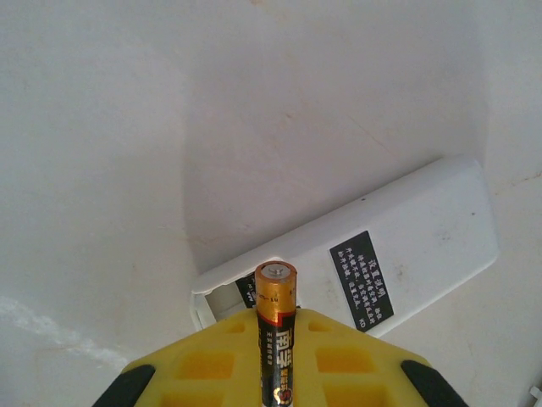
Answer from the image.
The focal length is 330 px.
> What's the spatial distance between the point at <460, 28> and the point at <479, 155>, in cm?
Around 5.9 cm, point to point.
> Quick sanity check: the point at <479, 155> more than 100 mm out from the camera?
Yes
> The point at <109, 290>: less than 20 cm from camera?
Yes
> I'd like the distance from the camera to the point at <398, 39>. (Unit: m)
It's about 0.140 m away.
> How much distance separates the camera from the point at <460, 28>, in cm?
Its depth is about 15.0 cm.
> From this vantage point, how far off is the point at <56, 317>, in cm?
Roughly 10.8 cm from the viewpoint.
